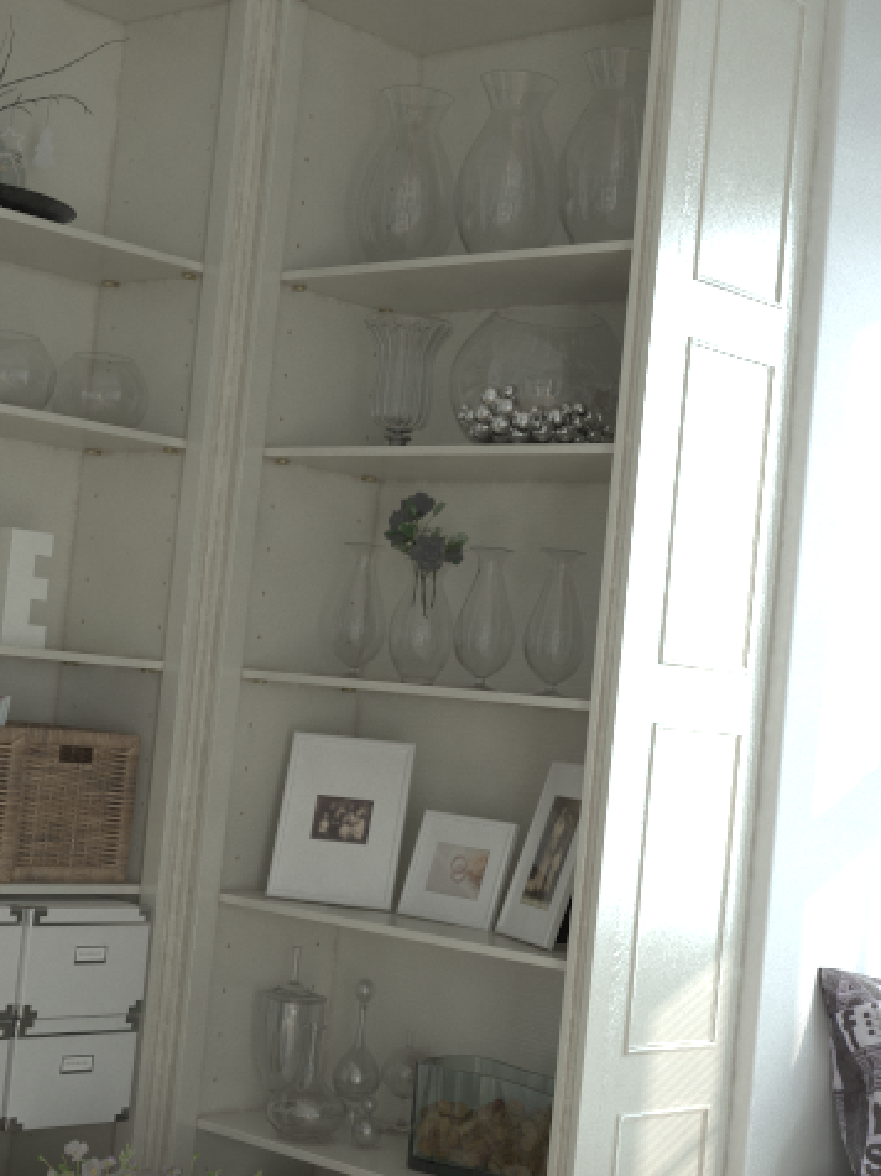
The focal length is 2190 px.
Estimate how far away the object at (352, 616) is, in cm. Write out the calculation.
Opposite edges: (363, 541), (352, 676)
True size ~ 25.0 cm
Size in the image = sqrt((363 - 352)**2 + (676 - 541)**2) = 135 px
Distance = focal length * true size / size in the image = 2190 * 25.0 / 135 = 405.6 cm
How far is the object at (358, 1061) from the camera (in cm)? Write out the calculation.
Opposite edges: (366, 980), (353, 1139)
True size ~ 29.2 cm
Size in the image = sqrt((366 - 353)**2 + (1139 - 980)**2) = 160 px
Distance = focal length * true size / size in the image = 2190 * 29.2 / 160 = 399.7 cm
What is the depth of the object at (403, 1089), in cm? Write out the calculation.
Opposite edges: (410, 1033), (390, 1133)
True size ~ 18.6 cm
Size in the image = sqrt((410 - 390)**2 + (1133 - 1033)**2) = 102 px
Distance = focal length * true size / size in the image = 2190 * 18.6 / 102 = 399.4 cm
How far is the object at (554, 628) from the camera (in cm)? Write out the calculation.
Opposite edges: (553, 548), (553, 691)
True size ~ 24.4 cm
Size in the image = 691 - 548 = 143 px
Distance = focal length * true size / size in the image = 2190 * 24.4 / 143 = 373.7 cm
